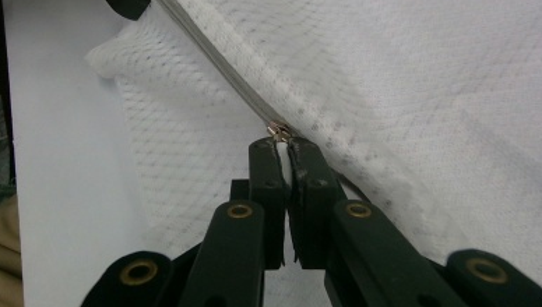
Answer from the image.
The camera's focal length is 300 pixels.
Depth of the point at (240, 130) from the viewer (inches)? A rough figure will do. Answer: about 6 inches
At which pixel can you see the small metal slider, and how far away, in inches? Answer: (280, 131), 4 inches
